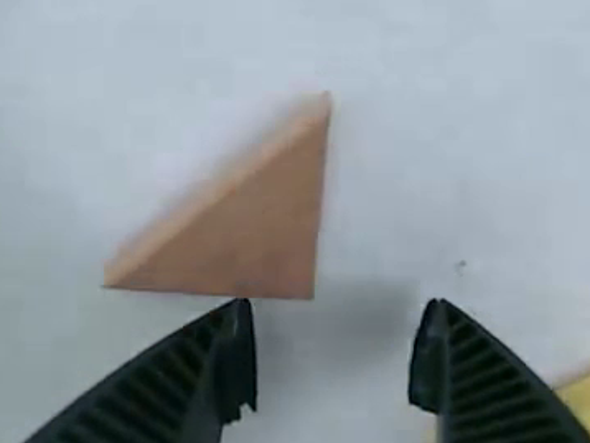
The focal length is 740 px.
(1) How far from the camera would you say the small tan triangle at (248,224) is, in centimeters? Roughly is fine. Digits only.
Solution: 12
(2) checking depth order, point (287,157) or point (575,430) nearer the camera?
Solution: point (575,430)
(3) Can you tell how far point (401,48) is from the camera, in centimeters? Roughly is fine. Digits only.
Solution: 10
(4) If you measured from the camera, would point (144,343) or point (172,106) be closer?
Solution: point (172,106)
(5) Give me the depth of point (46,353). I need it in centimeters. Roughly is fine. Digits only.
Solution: 14
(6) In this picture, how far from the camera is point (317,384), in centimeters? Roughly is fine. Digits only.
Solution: 14
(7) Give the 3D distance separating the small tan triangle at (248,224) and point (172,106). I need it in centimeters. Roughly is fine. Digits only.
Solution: 2
